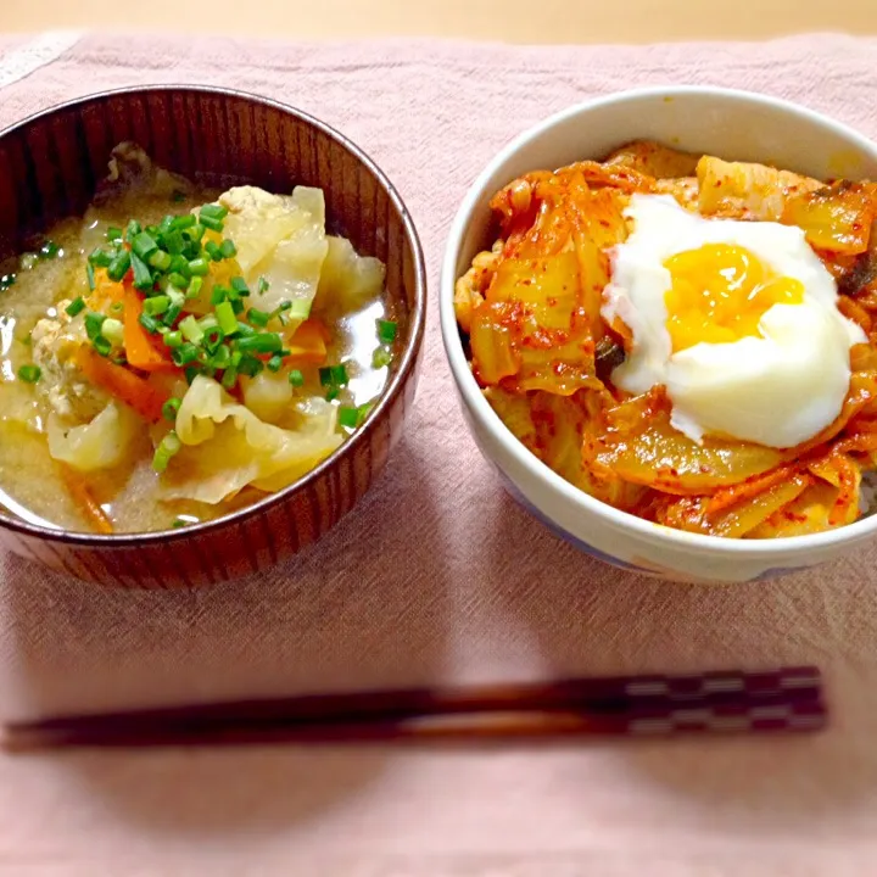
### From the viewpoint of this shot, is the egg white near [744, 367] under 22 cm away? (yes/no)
No

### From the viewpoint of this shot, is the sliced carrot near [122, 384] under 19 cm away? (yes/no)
No

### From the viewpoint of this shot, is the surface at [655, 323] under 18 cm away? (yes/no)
No

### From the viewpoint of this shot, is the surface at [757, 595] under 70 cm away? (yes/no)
Yes

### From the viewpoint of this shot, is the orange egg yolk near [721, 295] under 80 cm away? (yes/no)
Yes

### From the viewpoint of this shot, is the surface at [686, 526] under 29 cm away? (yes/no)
No

